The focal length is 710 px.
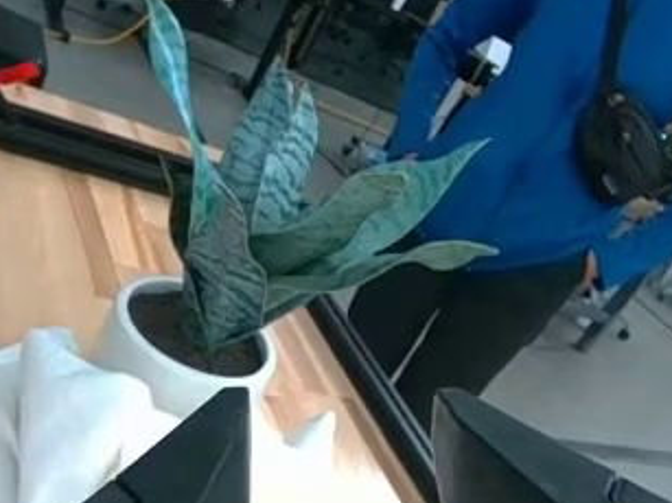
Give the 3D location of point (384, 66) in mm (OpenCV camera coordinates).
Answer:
(297, -1174, 4653)

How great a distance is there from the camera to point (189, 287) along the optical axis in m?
0.379

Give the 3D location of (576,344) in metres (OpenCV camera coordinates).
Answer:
(1.229, 0.482, 3.708)

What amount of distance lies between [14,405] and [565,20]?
99.5cm

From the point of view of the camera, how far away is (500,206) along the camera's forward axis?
1.173 m

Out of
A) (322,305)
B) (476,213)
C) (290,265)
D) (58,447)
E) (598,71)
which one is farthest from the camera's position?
(476,213)

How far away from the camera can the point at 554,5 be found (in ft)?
3.662

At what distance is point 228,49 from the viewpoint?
13.953 ft

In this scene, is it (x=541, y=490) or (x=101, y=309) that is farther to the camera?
(x=101, y=309)

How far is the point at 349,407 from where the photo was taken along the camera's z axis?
0.544 meters

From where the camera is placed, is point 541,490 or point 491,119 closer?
point 541,490

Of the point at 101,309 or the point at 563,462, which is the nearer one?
the point at 563,462

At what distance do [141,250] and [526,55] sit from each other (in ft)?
2.541

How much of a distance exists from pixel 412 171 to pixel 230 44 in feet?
13.359

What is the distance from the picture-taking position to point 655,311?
488.6cm

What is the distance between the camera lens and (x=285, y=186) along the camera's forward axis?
37.8cm

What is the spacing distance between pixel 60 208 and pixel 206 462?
1.800 feet

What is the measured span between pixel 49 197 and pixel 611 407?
3138 mm

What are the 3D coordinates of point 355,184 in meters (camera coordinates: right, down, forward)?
(0.008, -0.029, 0.318)

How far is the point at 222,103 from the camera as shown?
12.430 ft

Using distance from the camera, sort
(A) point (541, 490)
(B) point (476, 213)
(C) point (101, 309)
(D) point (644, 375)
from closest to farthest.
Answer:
(A) point (541, 490) < (C) point (101, 309) < (B) point (476, 213) < (D) point (644, 375)

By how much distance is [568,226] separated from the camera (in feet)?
3.805
